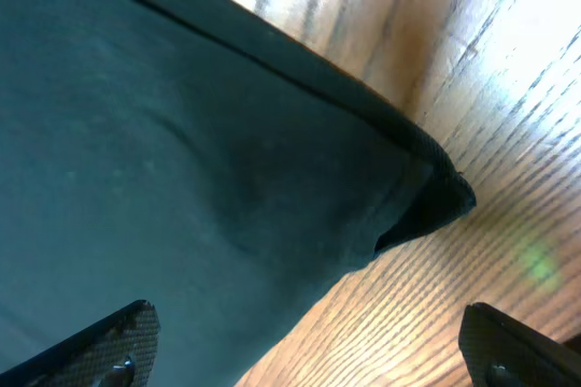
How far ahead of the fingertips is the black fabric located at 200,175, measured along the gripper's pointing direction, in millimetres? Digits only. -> 40
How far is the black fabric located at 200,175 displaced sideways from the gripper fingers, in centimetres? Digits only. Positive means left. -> +4
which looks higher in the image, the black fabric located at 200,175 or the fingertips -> the black fabric located at 200,175
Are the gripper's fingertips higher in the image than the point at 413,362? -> yes
